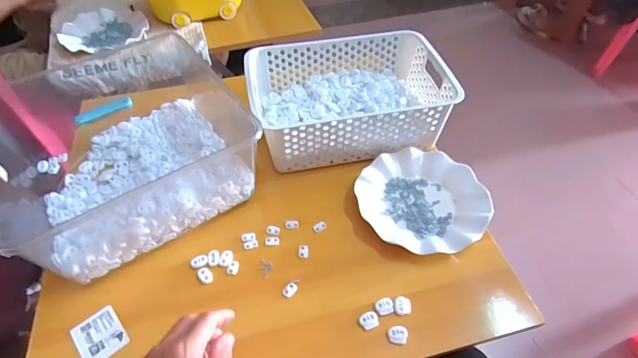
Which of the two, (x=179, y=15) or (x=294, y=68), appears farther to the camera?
(x=179, y=15)

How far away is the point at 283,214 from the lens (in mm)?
583

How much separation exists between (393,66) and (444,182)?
25.2 centimetres

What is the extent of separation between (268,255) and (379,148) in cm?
24.1

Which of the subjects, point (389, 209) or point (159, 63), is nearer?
point (389, 209)

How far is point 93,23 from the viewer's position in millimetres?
885

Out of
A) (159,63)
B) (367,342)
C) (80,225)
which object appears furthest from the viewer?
(159,63)

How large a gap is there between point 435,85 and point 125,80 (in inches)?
25.05

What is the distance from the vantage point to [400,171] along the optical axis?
1.976 feet

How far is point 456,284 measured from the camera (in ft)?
1.597

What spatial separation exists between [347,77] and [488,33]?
61.62 inches

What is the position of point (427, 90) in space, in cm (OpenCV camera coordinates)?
(18.6, -15.2, 66.0)

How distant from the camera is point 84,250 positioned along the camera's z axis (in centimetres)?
47.4

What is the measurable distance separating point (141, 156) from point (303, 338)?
0.381 metres

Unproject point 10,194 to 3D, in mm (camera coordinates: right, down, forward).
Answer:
(-457, 23, 572)

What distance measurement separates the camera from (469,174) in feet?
1.904

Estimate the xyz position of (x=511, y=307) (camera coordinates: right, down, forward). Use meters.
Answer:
(0.230, 0.154, 0.462)

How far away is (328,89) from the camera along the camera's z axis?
0.669m

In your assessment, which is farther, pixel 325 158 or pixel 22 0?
pixel 22 0

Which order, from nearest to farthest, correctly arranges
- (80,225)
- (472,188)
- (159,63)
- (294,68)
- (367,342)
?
(367,342) → (80,225) → (472,188) → (294,68) → (159,63)

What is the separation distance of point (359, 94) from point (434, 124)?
0.478 ft

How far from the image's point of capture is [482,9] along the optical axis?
1.898m

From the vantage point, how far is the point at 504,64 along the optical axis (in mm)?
1929
